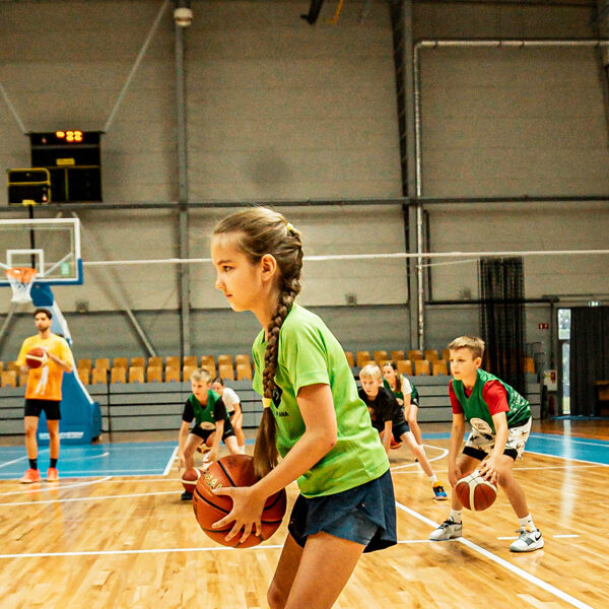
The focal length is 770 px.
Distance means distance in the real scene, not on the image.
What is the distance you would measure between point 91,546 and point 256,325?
1199 cm

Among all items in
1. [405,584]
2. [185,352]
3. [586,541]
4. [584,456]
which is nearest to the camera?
[405,584]

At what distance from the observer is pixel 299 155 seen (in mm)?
17109

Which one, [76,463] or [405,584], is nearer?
[405,584]

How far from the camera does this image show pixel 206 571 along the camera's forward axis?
447 cm

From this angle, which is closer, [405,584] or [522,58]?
[405,584]

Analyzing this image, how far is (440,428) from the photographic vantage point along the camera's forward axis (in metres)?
14.9

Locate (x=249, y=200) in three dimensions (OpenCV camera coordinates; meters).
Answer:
(-1.23, -2.32, 17.09)

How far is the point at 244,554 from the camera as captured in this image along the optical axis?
4.89m

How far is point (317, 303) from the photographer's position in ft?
56.0

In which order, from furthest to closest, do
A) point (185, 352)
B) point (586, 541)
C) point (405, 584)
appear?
point (185, 352), point (586, 541), point (405, 584)

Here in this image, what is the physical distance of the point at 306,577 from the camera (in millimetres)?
1813

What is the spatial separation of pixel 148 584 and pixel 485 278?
1339 cm

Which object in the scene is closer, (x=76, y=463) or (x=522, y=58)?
(x=76, y=463)

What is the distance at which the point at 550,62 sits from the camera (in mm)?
17766

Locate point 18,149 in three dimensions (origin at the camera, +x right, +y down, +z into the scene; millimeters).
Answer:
(-6197, -3357, 16656)

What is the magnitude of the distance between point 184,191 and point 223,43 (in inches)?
138

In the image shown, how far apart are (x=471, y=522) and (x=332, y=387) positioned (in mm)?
4323

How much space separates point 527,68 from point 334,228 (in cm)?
586

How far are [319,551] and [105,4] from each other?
684 inches

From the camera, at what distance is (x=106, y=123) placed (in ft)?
55.0

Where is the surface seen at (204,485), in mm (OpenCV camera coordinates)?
(-267, 483, 2049)

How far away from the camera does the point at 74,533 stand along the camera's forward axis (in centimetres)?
568
